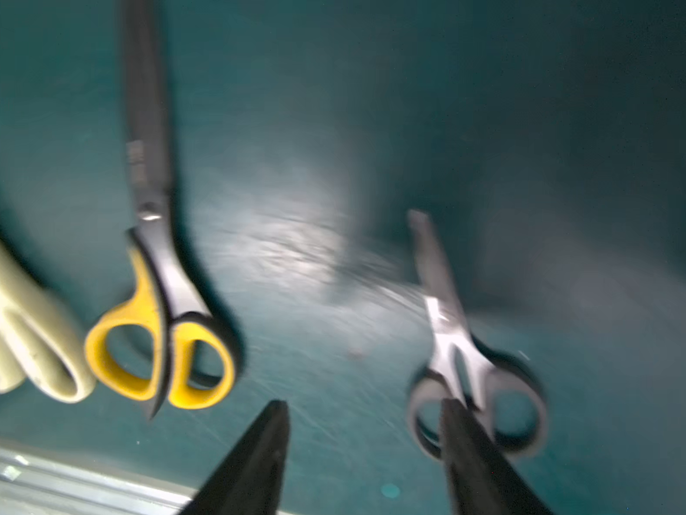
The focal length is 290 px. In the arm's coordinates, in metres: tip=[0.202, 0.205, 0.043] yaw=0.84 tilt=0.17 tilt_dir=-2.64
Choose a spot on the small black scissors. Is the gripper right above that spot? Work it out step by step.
Small black scissors: pixel (472, 361)
Spot straight below the gripper: (367, 345)
Offset right in the picture ≈ 0.045 m
Offset up in the picture ≈ -0.002 m
Picture right, in the arm's axes = (cos(yaw), sin(yaw)) = (cos(0.84), sin(0.84)) = (0.667, 0.745)
Picture up, in the arm's axes = (-sin(yaw), cos(yaw)) = (-0.745, 0.667)
Move = offset right × picture right + offset up × picture up = 0.045 × (0.667, 0.745) + (-0.002) × (-0.745, 0.667) = (0.032, 0.032) m
New position = tip + move = (0.202, 0.205) + (0.032, 0.032) = (0.234, 0.237) m
Distance to move = √(0.032² + 0.032²) = 0.045 m
Lined up (within 0.02 m)? 0.045 ≥ 0.02, so no
